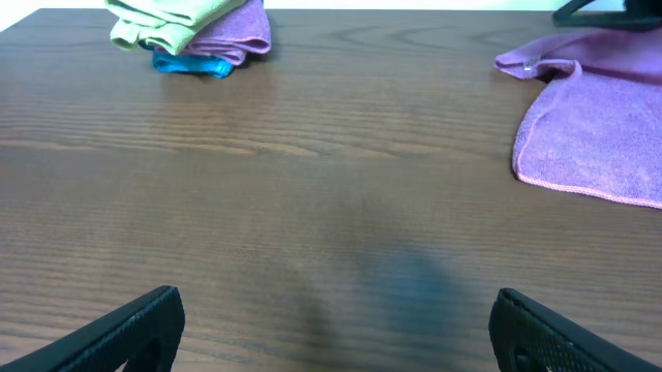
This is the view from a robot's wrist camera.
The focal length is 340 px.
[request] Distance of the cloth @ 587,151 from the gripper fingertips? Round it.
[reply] 13 inches.
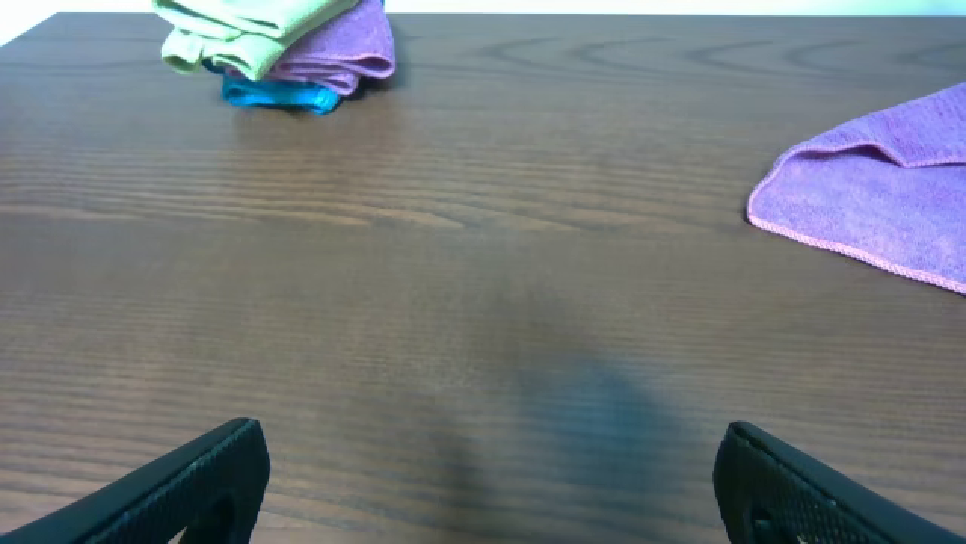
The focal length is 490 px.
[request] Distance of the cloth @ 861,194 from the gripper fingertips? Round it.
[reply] 14 inches.
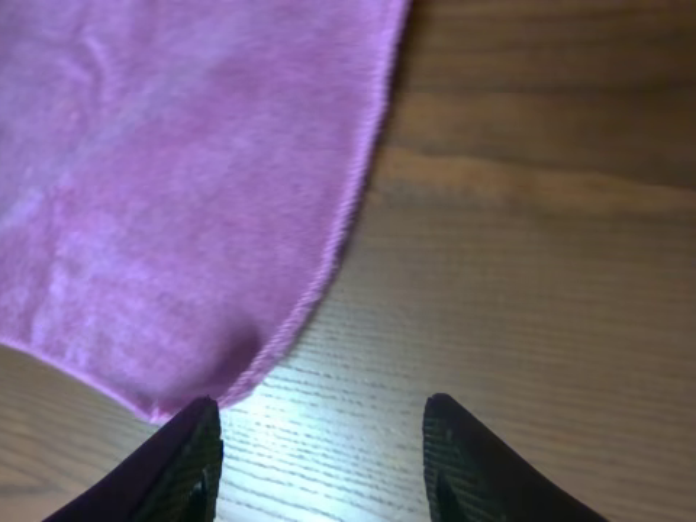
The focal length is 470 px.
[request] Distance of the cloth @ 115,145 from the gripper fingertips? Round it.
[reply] 8 inches.
